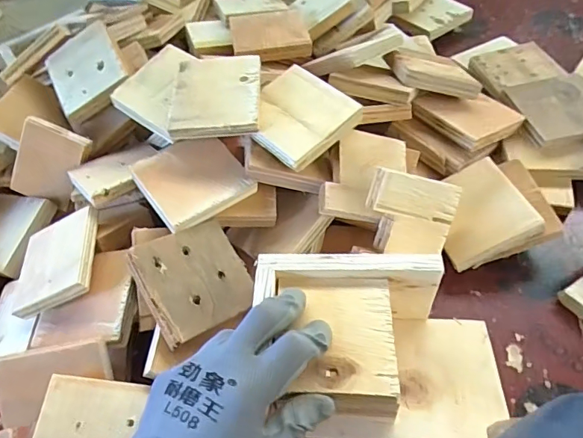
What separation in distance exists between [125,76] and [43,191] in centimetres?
15.7

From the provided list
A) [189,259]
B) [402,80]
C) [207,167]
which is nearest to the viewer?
[189,259]

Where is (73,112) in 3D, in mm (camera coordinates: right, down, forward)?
(-239, -117, 492)

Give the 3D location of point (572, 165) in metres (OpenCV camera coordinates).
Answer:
(0.284, -0.054, 0.498)

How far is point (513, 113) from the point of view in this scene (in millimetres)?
519

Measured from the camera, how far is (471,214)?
0.457 metres

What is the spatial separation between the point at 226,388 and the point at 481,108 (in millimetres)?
411

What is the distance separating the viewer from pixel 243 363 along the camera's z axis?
0.930 ft

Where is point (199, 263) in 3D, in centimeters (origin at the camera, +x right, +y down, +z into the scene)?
(-8.0, 3.8, 39.8)

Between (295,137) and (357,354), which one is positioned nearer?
(357,354)

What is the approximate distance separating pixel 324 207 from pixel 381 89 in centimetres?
15.5

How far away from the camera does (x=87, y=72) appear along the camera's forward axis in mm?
501

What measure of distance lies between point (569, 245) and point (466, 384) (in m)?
0.192

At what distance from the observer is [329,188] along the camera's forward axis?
1.393ft

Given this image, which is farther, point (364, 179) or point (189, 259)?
point (364, 179)

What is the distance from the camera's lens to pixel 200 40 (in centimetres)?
56.8

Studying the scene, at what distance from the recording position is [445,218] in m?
0.436

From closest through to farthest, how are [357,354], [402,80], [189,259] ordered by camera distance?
1. [357,354]
2. [189,259]
3. [402,80]

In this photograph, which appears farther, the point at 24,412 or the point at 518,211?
the point at 518,211

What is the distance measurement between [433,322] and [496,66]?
0.355m

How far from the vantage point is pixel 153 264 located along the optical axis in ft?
1.233

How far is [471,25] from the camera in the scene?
72.5 centimetres

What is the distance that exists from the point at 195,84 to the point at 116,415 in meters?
0.299
